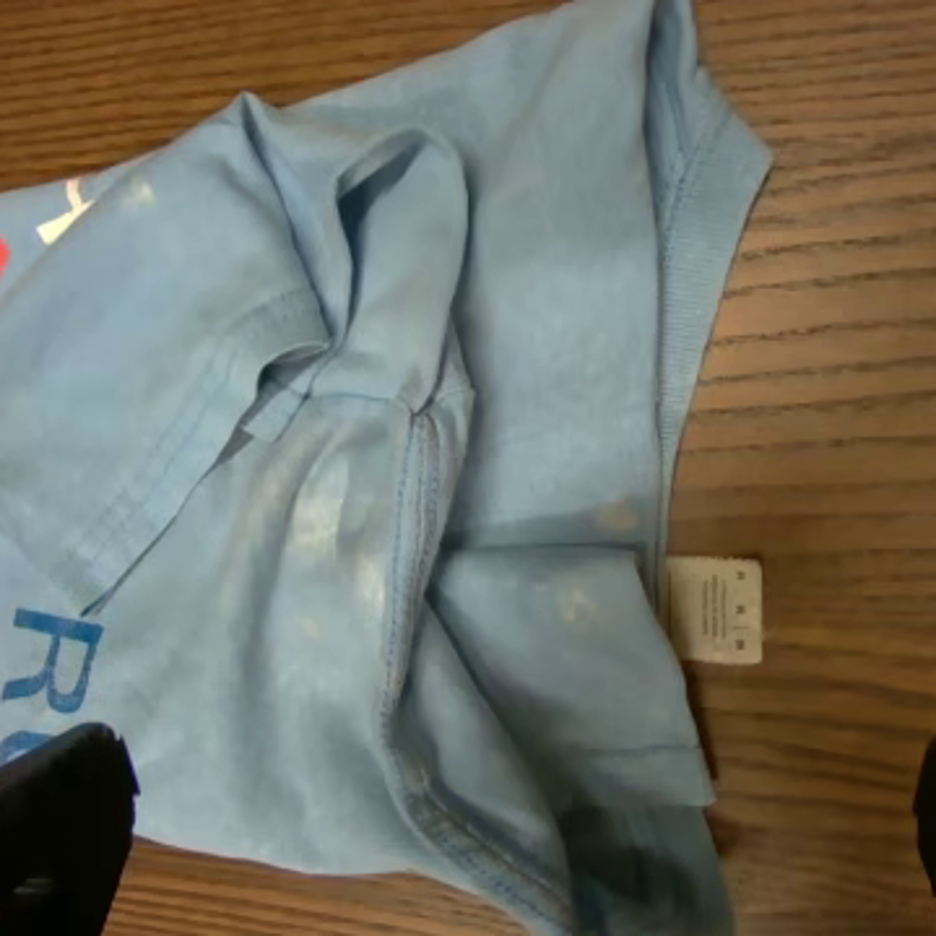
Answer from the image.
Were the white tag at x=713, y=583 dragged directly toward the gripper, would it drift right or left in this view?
Left.
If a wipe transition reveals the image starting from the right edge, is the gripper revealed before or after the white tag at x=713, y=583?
After.
